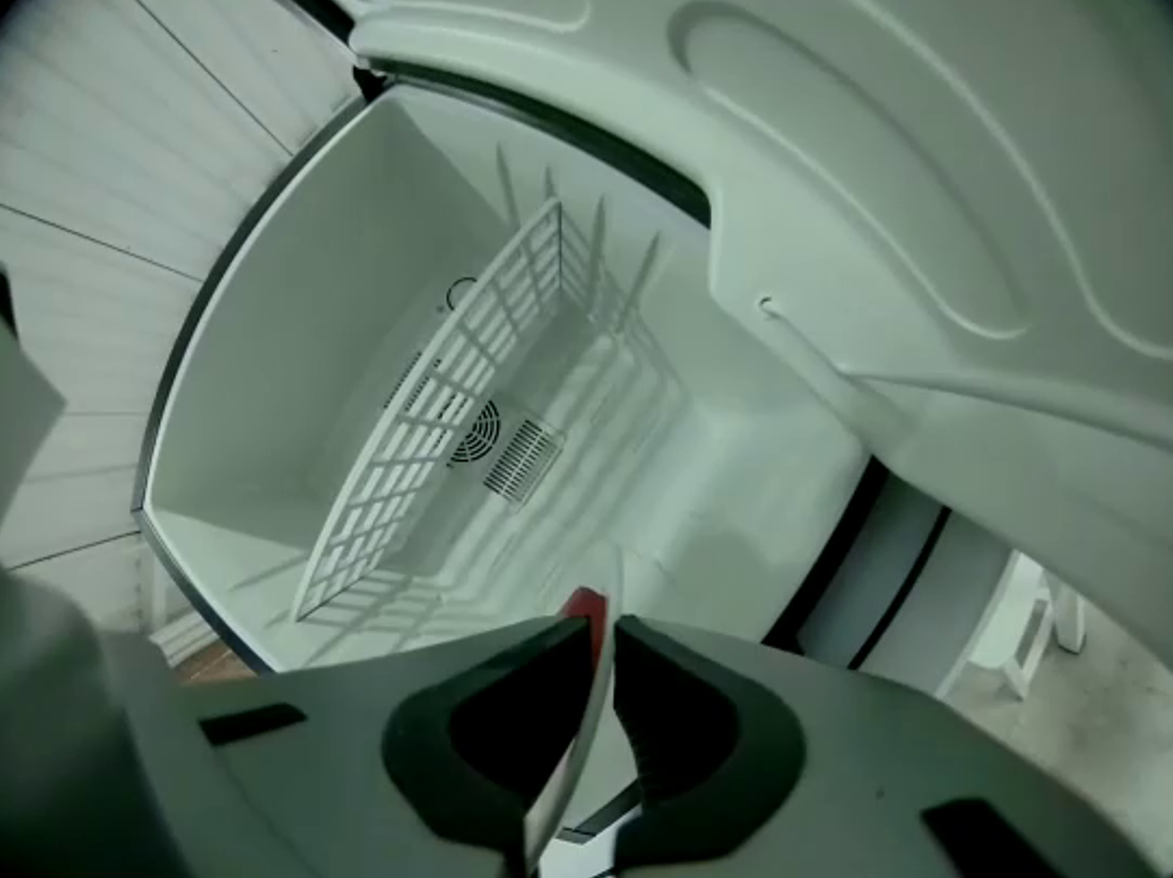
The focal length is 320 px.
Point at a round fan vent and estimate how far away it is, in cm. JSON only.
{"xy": [484, 432], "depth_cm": 33.7}
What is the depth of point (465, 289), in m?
0.337
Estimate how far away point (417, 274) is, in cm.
28.7
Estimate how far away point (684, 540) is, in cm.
32.0
